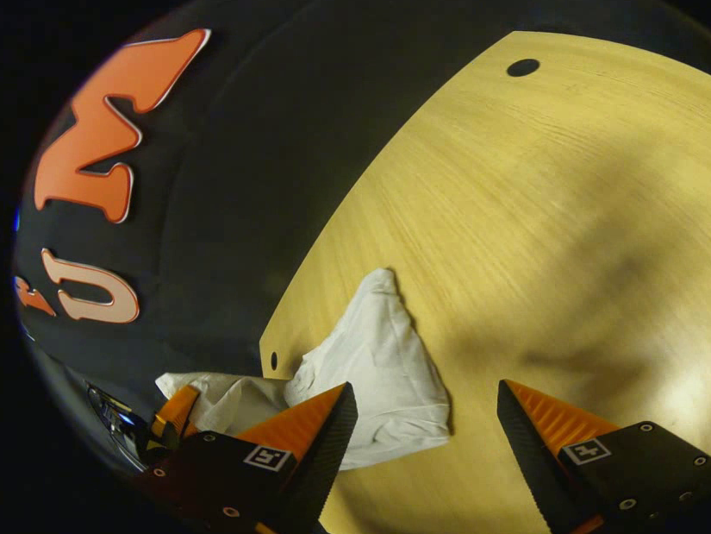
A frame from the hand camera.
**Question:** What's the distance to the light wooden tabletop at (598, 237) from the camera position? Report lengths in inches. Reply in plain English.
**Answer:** 6 inches from the camera.

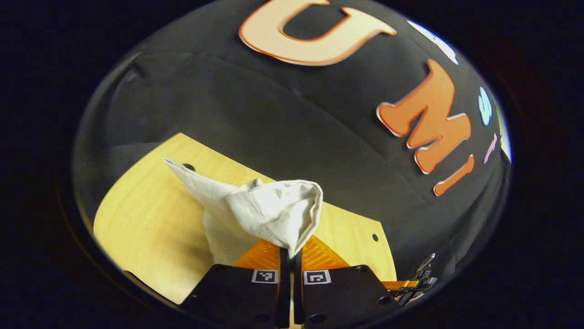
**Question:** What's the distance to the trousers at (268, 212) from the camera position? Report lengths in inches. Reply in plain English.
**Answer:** 5 inches from the camera.

